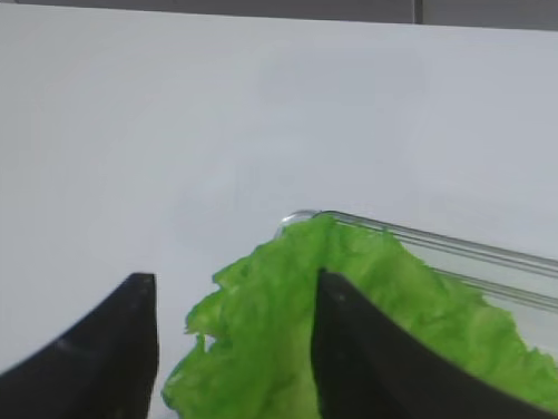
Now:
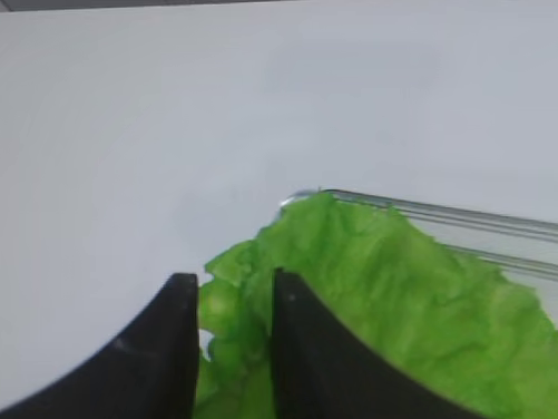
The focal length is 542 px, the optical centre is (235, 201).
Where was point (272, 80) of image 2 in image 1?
[278, 103]
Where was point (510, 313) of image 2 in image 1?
[488, 334]
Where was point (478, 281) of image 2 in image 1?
[460, 303]
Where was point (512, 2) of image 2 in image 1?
[506, 46]
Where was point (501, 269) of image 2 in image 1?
[482, 293]
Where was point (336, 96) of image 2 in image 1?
[338, 122]
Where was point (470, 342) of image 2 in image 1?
[450, 358]
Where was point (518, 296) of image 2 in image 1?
[495, 319]
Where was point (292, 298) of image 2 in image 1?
on the gripper
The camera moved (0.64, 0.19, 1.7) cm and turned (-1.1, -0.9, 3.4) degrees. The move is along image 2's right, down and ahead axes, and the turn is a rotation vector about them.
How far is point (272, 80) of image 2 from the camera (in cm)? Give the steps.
Match in image 1: (278, 103)
Lens distortion: small
Corrected for the turn = (278, 103) rotated by (1.1, 0.9, -3.4) degrees = (281, 89)
Disparity in x = 281 − 272 = 9 px, too small to triangulate
Depth ≈ 31.6 cm
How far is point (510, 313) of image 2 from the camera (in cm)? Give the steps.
Match in image 1: (488, 334)
Lens distortion: small
Corrected for the turn = (488, 334) rotated by (1.1, 0.9, -3.4) degrees = (505, 308)
Disparity in x = 505 − 510 = -5 px, too small to triangulate
Depth ≈ 16.9 cm
